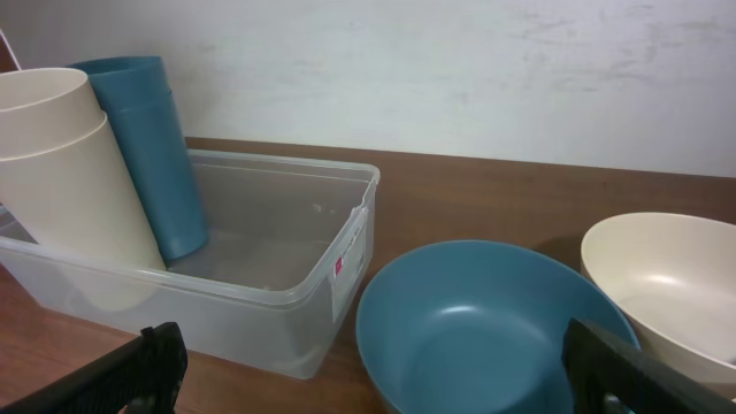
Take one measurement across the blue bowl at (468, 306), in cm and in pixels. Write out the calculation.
True size ≈ 16.6 cm
Edge pixels: (357, 327), (630, 327)
Size in the image = 630 - 357 = 273 px
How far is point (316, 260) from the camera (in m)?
0.396
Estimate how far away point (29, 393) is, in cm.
28.2
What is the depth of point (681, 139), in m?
0.504
